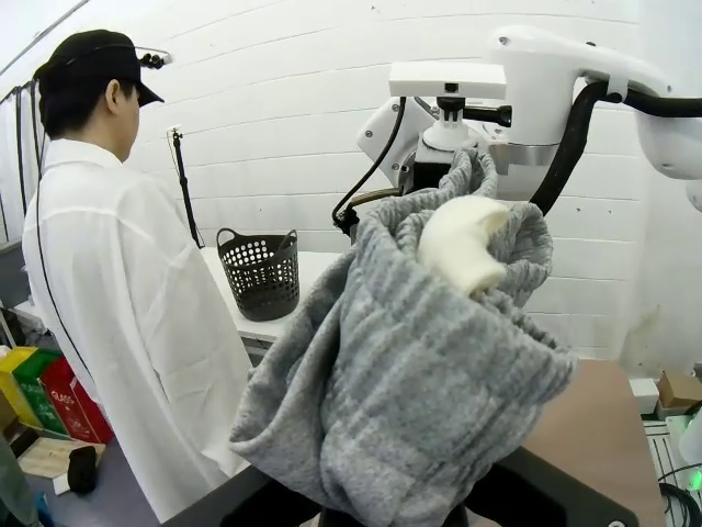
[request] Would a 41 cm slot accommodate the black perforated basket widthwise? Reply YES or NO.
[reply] YES
